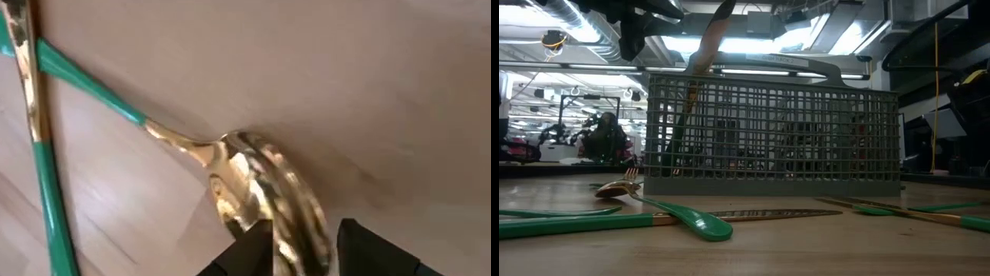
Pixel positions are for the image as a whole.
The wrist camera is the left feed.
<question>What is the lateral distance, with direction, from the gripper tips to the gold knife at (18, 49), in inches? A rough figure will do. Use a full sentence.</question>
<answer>Laterally, the gold knife at (18, 49) lies away from the gripper tips by 5 in left.</answer>
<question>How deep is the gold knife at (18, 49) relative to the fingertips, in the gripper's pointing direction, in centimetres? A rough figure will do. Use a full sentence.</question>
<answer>Along the tool axis, the gold knife at (18, 49) sits beyond the tool tip by 8 cm.</answer>
